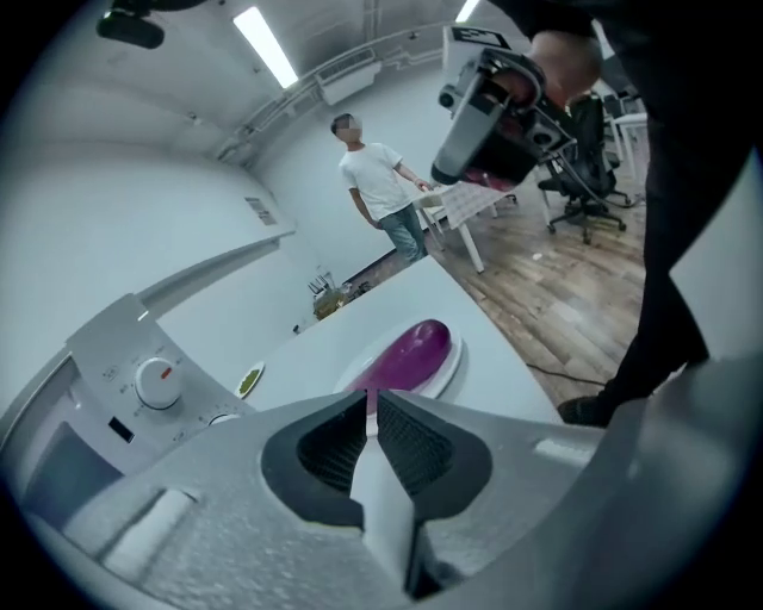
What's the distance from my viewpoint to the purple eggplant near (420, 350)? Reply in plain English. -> The purple eggplant near (420, 350) appears at a camera distance of 15.3cm.
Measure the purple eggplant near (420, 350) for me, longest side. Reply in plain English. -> Measured end to end, the purple eggplant near (420, 350) is approximately 8.4cm.
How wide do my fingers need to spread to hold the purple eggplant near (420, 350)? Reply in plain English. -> The breadth of the purple eggplant near (420, 350) is about 4.6cm.
